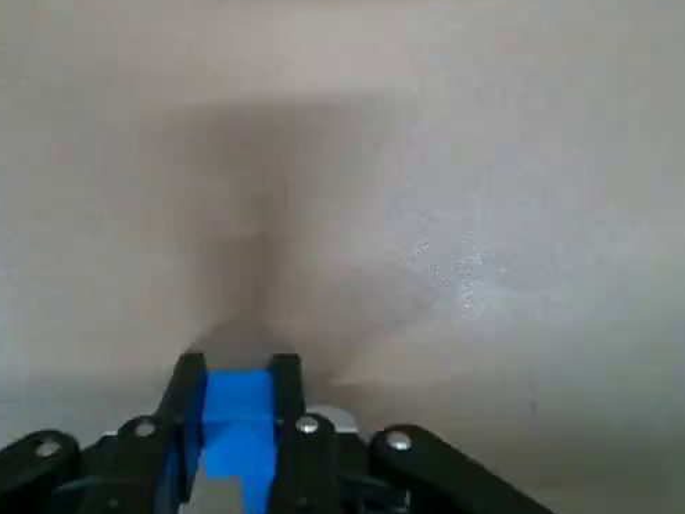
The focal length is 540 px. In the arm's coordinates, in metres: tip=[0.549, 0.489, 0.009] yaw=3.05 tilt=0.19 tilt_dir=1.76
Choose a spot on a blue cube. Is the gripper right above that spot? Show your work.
Blue cube: at (236, 432)
Spot straight below the gripper: (245, 377)
Error right in the picture ≈ -0.002 m
Error up in the picture ≈ 0.002 m
Picture right, in the arm's axes = (cos(yaw), sin(yaw)) = (cos(3.05), sin(3.05)) = (-0.996, 0.091)
Picture up, in the arm's axes = (-sin(yaw), cos(yaw)) = (-0.091, -0.996)
Move = error right · picture right + error up · picture up = -0.002 · (-0.996, 0.091) + 0.002 · (-0.091, -0.996) = (0.002, -0.002) m
New position = tip + move = (0.549, 0.489) + (0.002, -0.002) = (0.551, 0.487) m
Length of the move = √(0.002² + (-0.002)²) = 0.003 m
Lined up (within 0.02 m)? 0.003 < 0.02, so yes
